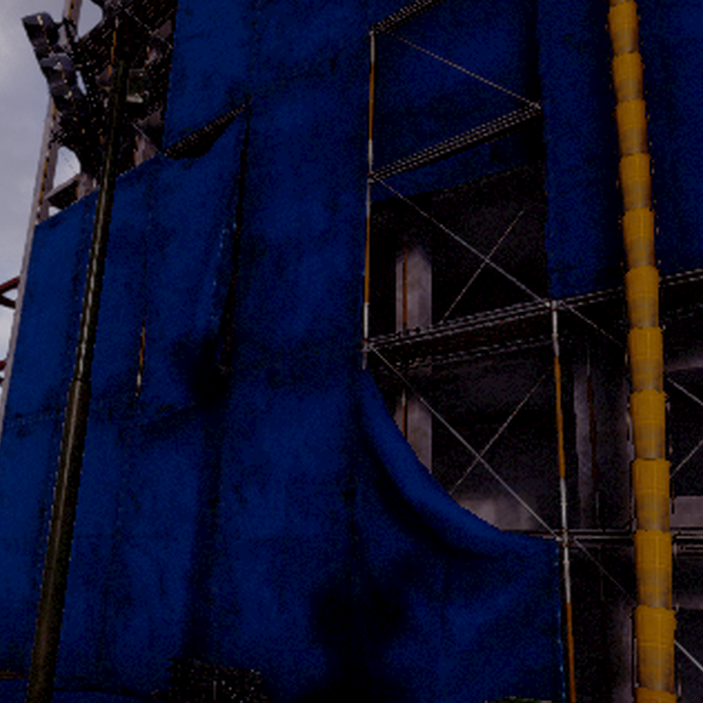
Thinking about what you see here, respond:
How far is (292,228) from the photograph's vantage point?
57.5 feet

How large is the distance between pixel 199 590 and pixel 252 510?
2.43 meters

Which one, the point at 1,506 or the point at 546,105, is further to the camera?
the point at 1,506

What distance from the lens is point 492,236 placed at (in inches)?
713

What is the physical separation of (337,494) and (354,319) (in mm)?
3775

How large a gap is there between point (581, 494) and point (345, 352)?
5394 mm

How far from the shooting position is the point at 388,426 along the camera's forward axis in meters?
13.8

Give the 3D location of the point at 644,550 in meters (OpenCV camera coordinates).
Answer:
(3.78, 2.66, 9.75)

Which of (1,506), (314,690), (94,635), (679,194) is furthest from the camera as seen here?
(1,506)

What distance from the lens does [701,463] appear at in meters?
16.3

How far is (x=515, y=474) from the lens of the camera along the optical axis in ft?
61.3

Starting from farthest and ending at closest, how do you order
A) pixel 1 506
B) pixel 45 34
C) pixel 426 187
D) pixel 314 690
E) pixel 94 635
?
pixel 1 506, pixel 94 635, pixel 426 187, pixel 314 690, pixel 45 34

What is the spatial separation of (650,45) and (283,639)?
12.8m

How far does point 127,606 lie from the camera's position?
17.4 metres

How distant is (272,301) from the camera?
17.2 meters

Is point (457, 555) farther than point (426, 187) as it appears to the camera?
No

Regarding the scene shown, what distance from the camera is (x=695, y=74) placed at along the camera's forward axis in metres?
12.6

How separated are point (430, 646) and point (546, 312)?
6124mm

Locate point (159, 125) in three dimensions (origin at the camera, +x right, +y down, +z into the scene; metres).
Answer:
(-7.45, -8.53, 26.99)

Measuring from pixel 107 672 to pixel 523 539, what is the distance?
11766mm

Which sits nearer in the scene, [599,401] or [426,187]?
[599,401]

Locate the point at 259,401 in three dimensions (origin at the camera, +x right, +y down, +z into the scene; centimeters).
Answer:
(-225, 122, 1659)

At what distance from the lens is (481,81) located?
15.9 meters
